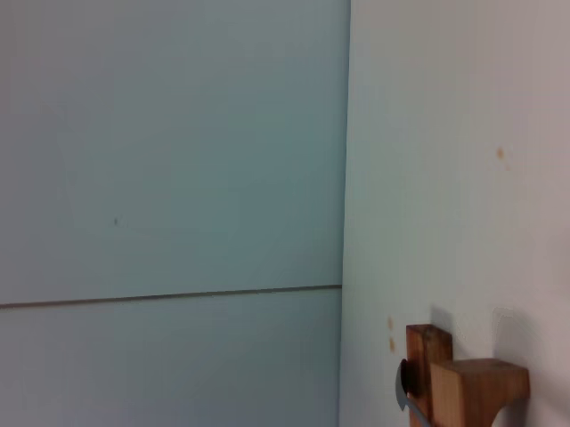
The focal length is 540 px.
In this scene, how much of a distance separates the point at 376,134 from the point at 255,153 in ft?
0.49

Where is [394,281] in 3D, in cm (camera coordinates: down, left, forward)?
(5.0, -7.7, 40.0)

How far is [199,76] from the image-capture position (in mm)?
523

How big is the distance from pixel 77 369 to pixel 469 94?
484mm

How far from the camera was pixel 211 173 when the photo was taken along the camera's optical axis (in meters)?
0.54

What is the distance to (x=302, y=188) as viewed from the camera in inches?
22.15

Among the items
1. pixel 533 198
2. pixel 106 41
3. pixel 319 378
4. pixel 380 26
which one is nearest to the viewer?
pixel 533 198

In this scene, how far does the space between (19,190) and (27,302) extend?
113mm

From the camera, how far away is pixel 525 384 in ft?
0.76

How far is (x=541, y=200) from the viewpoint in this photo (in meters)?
0.22

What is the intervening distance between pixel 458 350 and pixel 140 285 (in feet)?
1.18

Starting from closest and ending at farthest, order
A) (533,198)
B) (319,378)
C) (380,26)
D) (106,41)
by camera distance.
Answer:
(533,198) < (380,26) < (106,41) < (319,378)

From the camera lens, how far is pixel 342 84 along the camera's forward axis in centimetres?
54.7

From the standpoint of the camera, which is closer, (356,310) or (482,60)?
(482,60)

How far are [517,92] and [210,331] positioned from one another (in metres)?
0.43

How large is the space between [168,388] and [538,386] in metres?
0.45

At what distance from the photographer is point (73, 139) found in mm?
518

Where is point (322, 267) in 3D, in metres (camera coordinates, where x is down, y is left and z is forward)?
(0.057, -0.035, 0.585)

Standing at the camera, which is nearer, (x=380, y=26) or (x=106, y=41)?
(x=380, y=26)

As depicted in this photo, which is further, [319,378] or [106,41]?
[319,378]

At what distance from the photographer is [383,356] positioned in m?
0.44

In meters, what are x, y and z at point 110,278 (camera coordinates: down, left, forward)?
(0.065, 0.183, 0.551)

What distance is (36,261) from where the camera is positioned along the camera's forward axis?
0.54 metres
